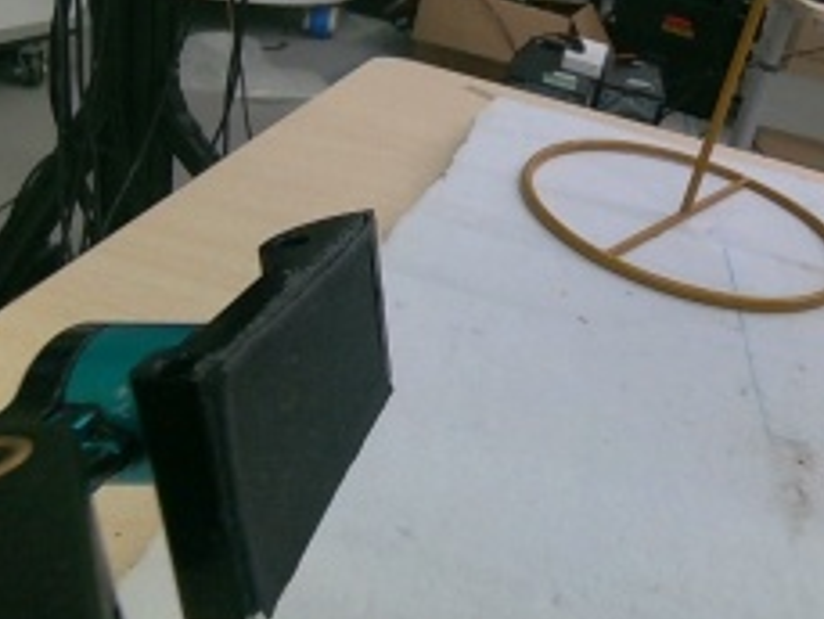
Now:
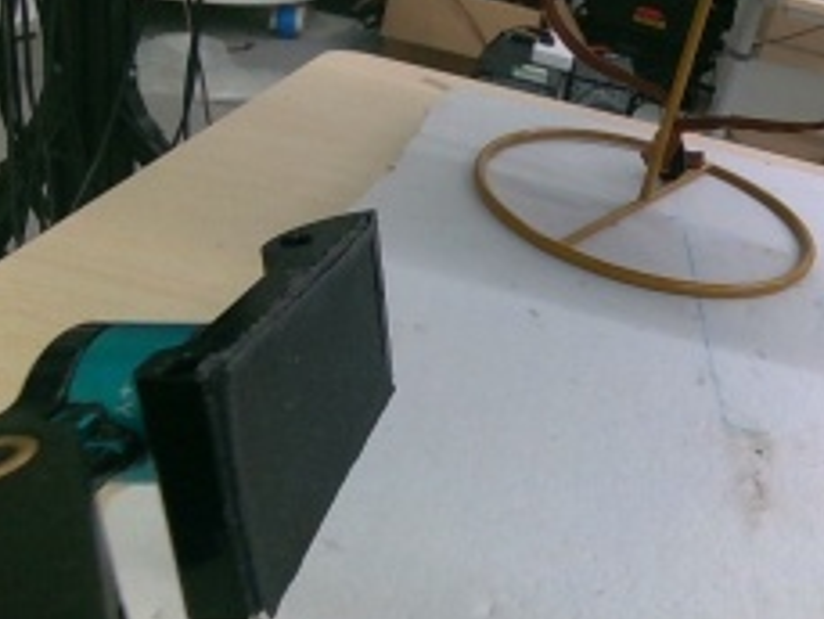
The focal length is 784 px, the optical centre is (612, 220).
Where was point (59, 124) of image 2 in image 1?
[105, 118]
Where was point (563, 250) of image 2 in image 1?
[610, 260]
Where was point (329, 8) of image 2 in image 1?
[361, 10]
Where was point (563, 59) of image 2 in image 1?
[592, 66]
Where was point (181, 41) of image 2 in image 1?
[218, 39]
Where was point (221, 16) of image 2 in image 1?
[258, 15]
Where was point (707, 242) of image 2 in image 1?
[746, 256]
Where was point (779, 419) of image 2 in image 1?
[819, 431]
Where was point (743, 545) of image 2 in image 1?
[787, 550]
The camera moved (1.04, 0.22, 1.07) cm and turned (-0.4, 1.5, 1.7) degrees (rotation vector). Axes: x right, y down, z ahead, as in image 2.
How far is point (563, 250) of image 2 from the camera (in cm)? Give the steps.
In image 1: (610, 260)
Lens distortion: small
Corrected for the turn = (610, 260) rotated by (0.4, -1.5, -1.7) degrees = (591, 255)
Disparity in x = 591 - 563 = 28 px
Pixels from centre = 591 - 612 = -21 px
Depth = (focal length * move right - pixels from centre * move ahead) / disparity = (784 * 1.04 - (-21) * 1.07) / 28 = (815.36 - (-22.47)) / 28 = 837.83 / 28 = 29.9 cm
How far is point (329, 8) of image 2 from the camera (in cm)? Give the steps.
In image 1: (361, 10)
Lens distortion: small
Corrected for the turn = (361, 10) rotated by (0.4, -1.5, -1.7) degrees = (331, 10)
Disparity in x = 331 - 329 = 2 px, too small to triangulate
Depth by eye: about 299.1 cm
